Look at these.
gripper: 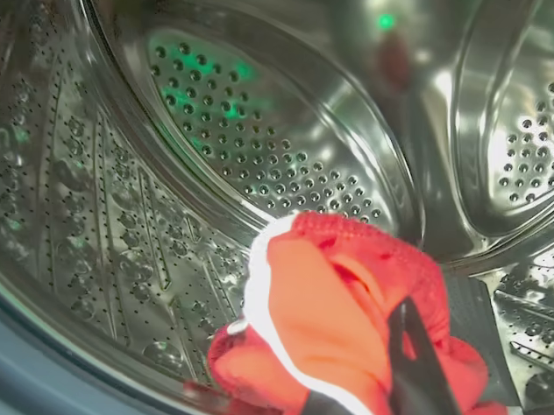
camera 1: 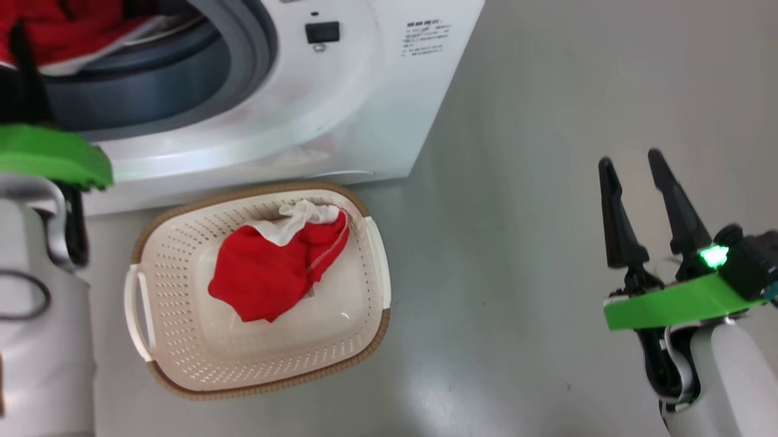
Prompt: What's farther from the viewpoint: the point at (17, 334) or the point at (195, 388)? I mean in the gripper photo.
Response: The point at (195, 388)

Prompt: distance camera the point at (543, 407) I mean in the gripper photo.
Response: About 17.0 cm

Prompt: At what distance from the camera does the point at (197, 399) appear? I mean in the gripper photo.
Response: About 22.4 cm

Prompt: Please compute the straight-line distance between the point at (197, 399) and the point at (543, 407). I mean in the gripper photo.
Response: About 16.8 cm

